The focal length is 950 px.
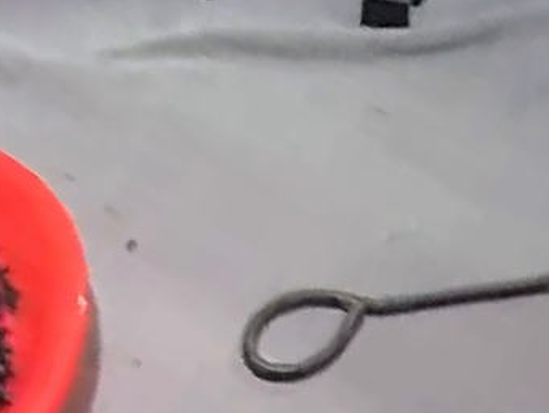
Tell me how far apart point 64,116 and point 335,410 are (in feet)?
0.75

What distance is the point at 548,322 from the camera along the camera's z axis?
0.42 meters

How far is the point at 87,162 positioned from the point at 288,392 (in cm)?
17.6

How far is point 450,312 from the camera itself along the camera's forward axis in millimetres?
424

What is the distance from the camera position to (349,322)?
1.373 ft

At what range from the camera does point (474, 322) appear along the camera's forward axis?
0.42 meters

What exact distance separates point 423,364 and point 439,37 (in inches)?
9.30

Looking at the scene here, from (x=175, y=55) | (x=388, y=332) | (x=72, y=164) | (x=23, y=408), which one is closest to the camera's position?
(x=23, y=408)

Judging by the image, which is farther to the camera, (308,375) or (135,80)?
(135,80)

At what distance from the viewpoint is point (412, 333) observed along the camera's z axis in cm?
41.7

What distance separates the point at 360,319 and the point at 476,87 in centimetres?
18.1

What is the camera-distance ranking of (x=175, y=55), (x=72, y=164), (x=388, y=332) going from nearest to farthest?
(x=388, y=332), (x=72, y=164), (x=175, y=55)

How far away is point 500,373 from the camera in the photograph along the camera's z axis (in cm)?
40.3

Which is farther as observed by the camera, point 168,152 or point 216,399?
point 168,152

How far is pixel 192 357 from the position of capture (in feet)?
1.35

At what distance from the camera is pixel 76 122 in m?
0.52

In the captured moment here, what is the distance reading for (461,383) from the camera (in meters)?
0.40

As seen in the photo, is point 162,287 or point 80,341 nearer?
point 80,341

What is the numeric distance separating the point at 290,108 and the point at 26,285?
0.608 feet

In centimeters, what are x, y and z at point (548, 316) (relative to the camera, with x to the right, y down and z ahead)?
(12.3, 4.9, 42.2)

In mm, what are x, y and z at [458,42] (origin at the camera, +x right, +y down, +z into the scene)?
(111, -99, 567)

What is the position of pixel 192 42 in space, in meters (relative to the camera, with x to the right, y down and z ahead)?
(-0.048, -0.097, 0.566)

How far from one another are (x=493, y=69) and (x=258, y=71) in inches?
5.33
